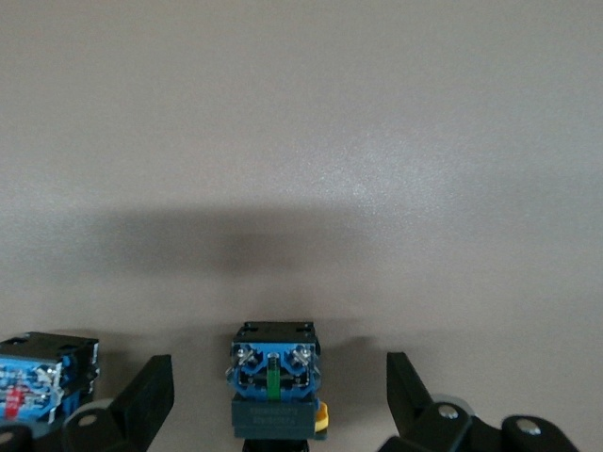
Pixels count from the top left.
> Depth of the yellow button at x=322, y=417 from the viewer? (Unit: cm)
15.0 cm
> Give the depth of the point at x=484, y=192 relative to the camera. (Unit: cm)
16.9 cm
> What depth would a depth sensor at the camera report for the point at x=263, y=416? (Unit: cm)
14.2 cm
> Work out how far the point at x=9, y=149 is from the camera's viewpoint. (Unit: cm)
16.7 cm
